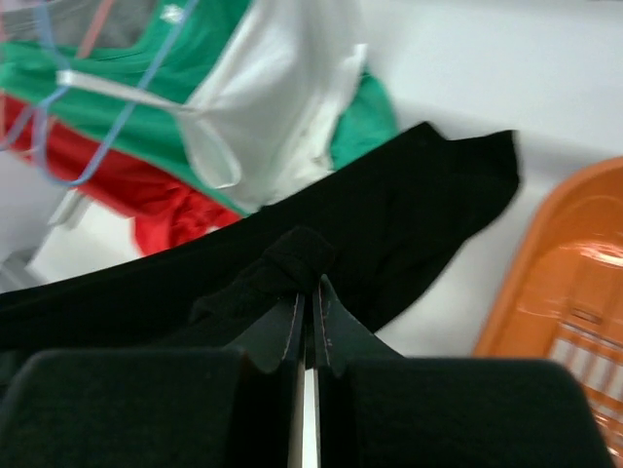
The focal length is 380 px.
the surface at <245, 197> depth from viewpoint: 17.4 in
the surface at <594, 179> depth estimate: 10.7 in
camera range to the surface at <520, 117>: 18.5 in
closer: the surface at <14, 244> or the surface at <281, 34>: the surface at <281, 34>
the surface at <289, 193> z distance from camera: 19.2 in
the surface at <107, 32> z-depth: 14.0 in
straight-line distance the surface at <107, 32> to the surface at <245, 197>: 8.1 in
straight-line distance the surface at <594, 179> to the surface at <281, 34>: 11.8 in
